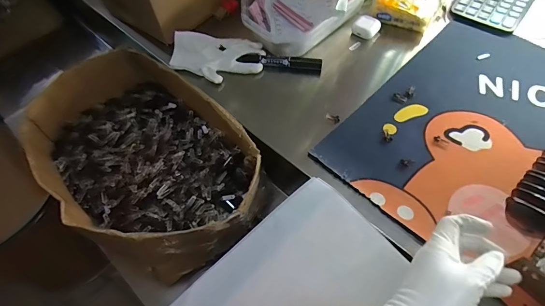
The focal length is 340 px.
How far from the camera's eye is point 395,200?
0.47 metres

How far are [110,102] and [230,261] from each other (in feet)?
1.68

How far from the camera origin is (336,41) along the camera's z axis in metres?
0.67

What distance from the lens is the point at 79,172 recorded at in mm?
618

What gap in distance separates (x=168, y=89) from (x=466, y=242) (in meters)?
0.58

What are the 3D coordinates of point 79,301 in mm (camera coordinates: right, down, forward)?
(-784, 607, 1402)

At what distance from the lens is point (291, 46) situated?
2.045 feet

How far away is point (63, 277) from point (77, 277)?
0.156 feet

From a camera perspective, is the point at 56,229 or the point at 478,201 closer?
the point at 478,201

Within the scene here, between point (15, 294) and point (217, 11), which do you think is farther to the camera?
point (15, 294)

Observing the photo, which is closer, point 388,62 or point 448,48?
point 448,48

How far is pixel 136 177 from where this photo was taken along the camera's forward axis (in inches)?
24.02

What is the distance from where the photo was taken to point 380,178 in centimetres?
49.3

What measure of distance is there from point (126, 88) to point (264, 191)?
1.395 feet

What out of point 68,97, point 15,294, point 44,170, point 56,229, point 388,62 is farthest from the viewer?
point 15,294

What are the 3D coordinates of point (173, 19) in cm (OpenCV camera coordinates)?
(-19.2, -25.9, 66.7)

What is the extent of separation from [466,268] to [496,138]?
28.6cm

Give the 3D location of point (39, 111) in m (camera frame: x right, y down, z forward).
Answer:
(-0.430, -0.076, 0.635)

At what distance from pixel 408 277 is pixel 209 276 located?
0.715 feet

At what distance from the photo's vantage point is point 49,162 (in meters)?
0.60

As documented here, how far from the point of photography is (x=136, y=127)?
671 millimetres

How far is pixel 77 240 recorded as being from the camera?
1242 millimetres

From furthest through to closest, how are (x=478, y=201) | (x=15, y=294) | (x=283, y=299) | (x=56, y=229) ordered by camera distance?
(x=15, y=294), (x=56, y=229), (x=478, y=201), (x=283, y=299)
